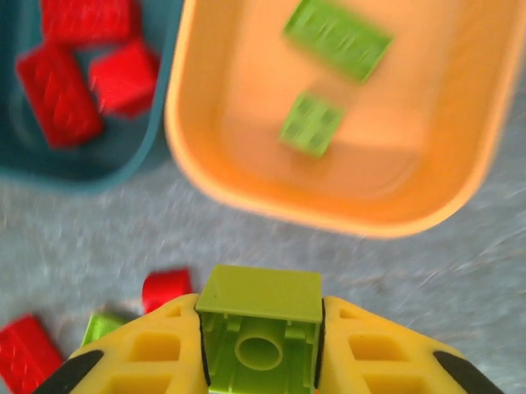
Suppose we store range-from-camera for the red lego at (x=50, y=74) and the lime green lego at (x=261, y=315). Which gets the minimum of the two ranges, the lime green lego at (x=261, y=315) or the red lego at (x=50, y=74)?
the lime green lego
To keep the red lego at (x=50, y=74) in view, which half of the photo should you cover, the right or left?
right
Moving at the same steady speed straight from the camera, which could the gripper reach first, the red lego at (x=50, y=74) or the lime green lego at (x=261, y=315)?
the lime green lego
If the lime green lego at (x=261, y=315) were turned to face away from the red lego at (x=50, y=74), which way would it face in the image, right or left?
right
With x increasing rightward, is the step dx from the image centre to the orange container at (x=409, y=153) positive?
yes
